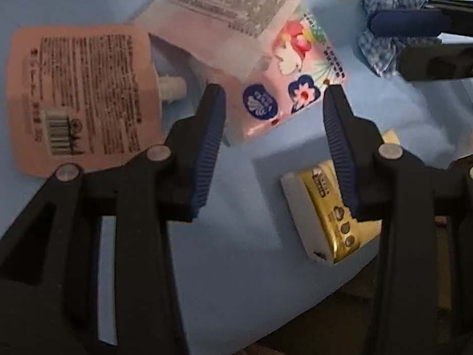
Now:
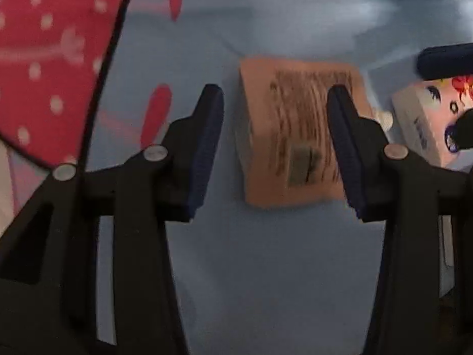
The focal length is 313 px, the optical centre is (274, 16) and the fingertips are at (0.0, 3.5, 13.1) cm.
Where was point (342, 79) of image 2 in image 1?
[118, 42]
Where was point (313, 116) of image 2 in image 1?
[69, 81]
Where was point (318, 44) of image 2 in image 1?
[101, 11]
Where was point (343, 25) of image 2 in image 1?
out of view
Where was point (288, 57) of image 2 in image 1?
[66, 25]
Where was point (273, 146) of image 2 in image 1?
[26, 111]
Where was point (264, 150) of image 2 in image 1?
[19, 115]
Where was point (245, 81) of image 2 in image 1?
[11, 50]
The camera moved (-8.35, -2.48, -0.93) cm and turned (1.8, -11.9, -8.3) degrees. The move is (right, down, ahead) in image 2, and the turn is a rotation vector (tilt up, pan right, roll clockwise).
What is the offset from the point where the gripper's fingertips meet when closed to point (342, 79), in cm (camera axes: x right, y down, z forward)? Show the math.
In image 1: (118, 42)
Lens distortion: too large to triangulate
Depth by eye: about 15.7 cm
Right of the camera: about 3.5 cm
Down from the camera: about 3.3 cm
Offset = (right, down, depth) - fingertips = (3.5, 3.3, 15.7) - (0.0, 3.5, 13.1) = (3.5, -0.2, 2.6) cm
Would the fingertips close on that exact spot? no
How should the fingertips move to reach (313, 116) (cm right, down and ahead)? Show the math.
In image 1: (69, 81)
Lens distortion: too large to triangulate
Depth by eye: about 13.3 cm
Right of the camera: about 1.7 cm
Down from the camera: about 4.5 cm
Offset = (right, down, depth) - fingertips = (1.7, 4.5, 13.3) - (0.0, 3.5, 13.1) = (1.7, 1.0, 0.2) cm
Would the fingertips close on that exact spot? yes
